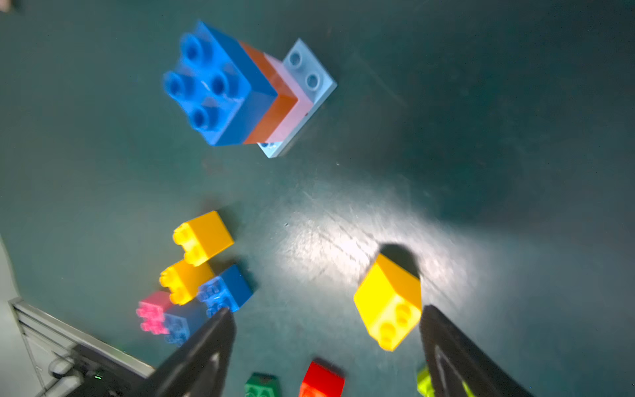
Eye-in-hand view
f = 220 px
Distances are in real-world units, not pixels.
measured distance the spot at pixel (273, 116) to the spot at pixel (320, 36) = 6.4 centimetres
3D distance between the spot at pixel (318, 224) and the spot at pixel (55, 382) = 43.9 centimetres
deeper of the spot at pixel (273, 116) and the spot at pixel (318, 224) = the spot at pixel (318, 224)
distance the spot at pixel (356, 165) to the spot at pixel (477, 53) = 8.3 centimetres
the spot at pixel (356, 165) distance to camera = 14.9 centimetres
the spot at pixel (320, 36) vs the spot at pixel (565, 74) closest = the spot at pixel (565, 74)
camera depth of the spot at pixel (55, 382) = 30.2 centimetres
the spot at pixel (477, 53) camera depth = 11.5 centimetres
